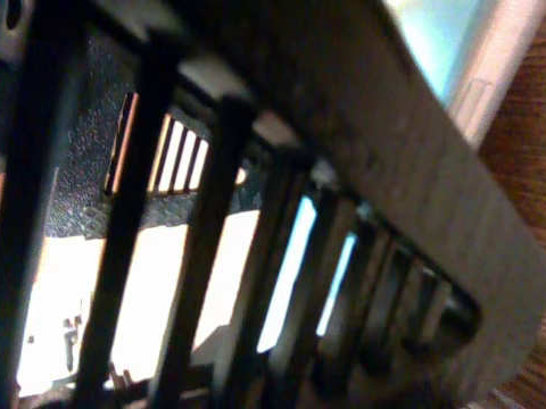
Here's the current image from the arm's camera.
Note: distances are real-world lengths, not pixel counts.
A straight line from the point at (479, 75) to the point at (509, 32) would be 1 centimetre long.
The estimated depth of the point at (470, 53) from the camera is 8 centimetres.
The depth of the point at (509, 32) is 7 centimetres.
Judging by eye, the point at (479, 75) is 8 centimetres from the camera.
Straight-line distance, the point at (522, 22) to the point at (477, 67): 1 centimetre.
